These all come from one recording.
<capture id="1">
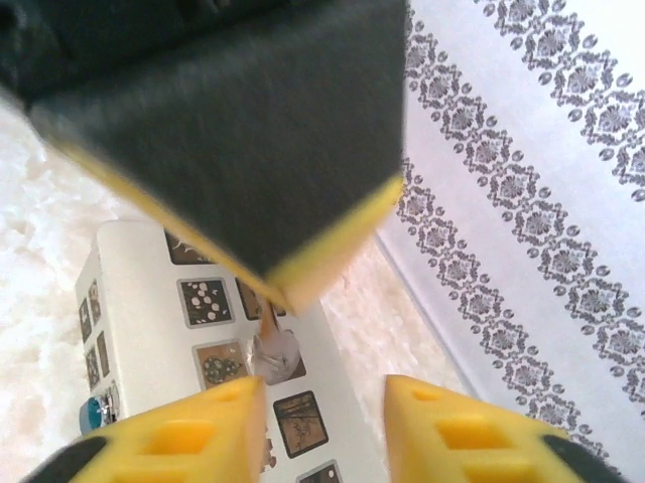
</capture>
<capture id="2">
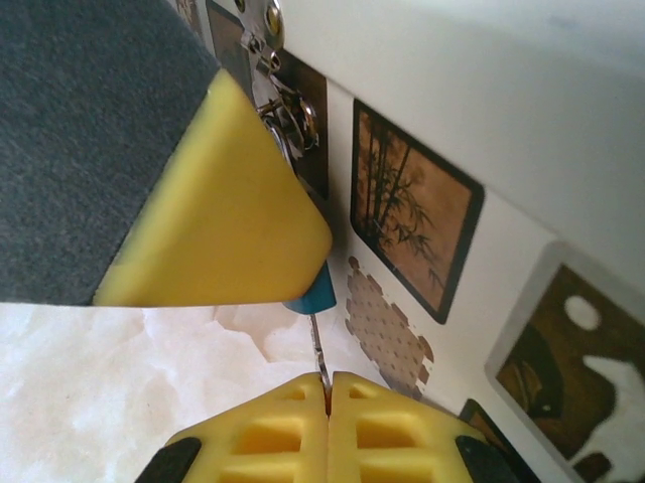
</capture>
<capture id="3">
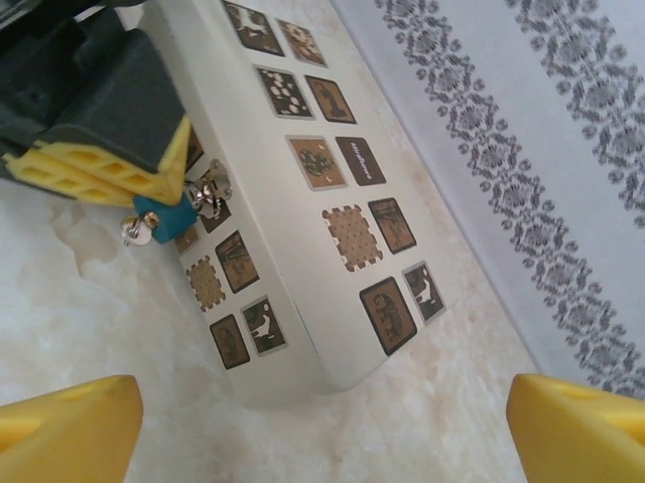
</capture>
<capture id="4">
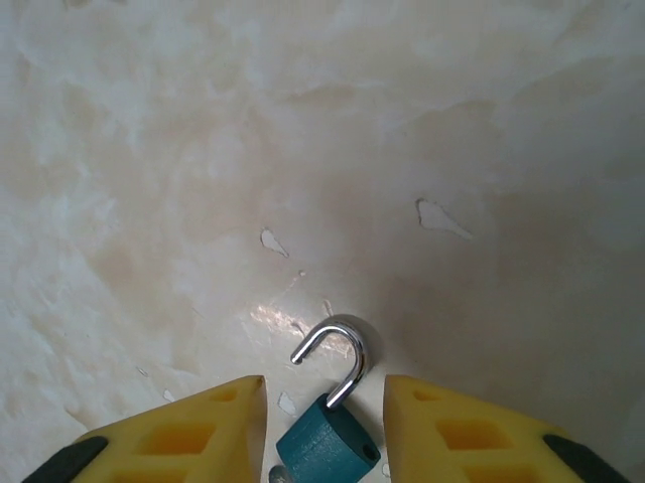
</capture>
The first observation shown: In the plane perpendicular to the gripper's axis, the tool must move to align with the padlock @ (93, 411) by 15 cm left and 14 cm down.
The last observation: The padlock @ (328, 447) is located 3 cm from the end effector's fingertips.
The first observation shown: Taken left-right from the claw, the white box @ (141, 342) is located 12 cm left.
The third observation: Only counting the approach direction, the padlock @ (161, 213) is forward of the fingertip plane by 10 cm.
